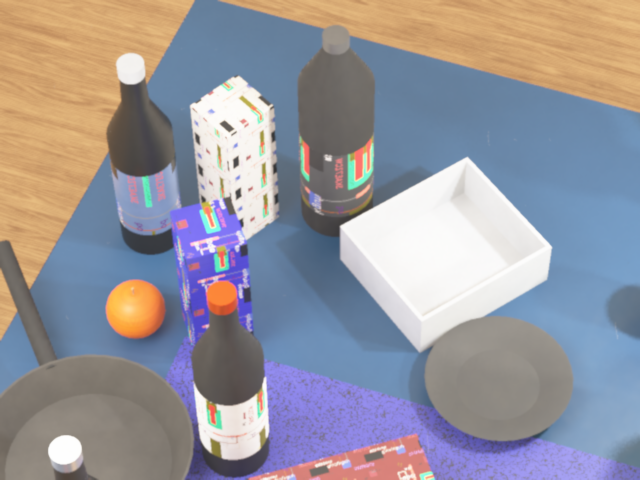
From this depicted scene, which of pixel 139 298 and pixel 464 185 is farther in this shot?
pixel 464 185

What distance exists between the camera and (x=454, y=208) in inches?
91.69

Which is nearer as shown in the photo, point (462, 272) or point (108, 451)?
point (108, 451)

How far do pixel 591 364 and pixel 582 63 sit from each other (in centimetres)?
119.7

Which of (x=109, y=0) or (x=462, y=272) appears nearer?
(x=462, y=272)

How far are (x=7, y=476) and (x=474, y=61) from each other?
145.8 centimetres

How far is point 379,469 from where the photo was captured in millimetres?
2037

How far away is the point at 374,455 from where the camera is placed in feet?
6.719

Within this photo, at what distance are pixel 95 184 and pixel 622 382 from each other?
69.4 cm

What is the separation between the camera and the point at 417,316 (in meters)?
2.158

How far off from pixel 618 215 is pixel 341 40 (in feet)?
1.508

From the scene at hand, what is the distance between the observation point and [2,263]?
220.5 cm

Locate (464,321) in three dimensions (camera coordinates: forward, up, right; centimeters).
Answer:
(221.6, -9.5, 16.9)

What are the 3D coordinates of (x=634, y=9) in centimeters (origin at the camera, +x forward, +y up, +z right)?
(336.9, 40.9, 55.9)

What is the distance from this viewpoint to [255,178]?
2.233m

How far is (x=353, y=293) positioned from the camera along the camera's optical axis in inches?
88.88

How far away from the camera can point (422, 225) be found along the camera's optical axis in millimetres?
2314
